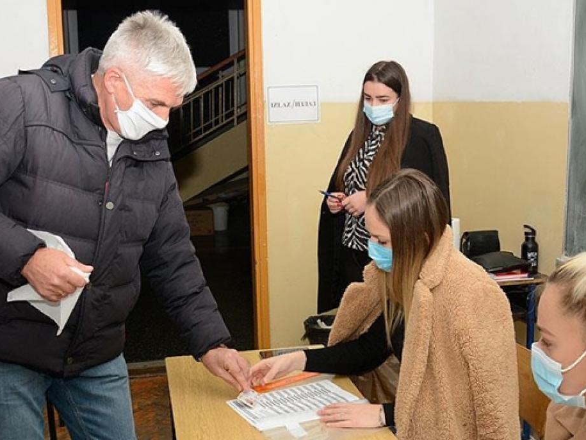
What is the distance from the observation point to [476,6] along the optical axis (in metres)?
3.52

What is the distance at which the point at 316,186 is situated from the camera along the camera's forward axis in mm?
3977

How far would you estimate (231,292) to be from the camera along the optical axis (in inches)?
230

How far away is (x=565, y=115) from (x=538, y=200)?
39cm

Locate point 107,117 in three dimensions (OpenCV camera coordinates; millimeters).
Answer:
(-429, -239, 1708)

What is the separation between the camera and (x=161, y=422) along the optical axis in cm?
342

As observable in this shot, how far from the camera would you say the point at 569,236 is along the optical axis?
112 inches

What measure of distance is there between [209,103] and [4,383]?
6.86 m

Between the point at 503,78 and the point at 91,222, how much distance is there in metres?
2.24

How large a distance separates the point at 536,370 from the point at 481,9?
8.14 ft

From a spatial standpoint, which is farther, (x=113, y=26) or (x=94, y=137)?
(x=113, y=26)

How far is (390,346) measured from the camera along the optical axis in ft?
6.49

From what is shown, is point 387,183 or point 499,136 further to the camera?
point 499,136

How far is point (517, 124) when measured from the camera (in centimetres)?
317

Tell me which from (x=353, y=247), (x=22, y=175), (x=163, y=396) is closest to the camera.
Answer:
(x=22, y=175)

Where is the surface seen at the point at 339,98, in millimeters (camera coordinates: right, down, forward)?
(252, -654, 3939)

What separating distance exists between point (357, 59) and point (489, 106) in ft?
2.74

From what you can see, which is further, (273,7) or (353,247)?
(273,7)

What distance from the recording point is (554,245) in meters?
2.94

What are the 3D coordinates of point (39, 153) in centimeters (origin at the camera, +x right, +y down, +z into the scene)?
(-55, -14, 160)

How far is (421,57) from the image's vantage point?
13.1ft

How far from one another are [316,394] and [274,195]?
2189mm

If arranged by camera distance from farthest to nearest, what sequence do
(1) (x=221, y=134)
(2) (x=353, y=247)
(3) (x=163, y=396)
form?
(1) (x=221, y=134) → (3) (x=163, y=396) → (2) (x=353, y=247)
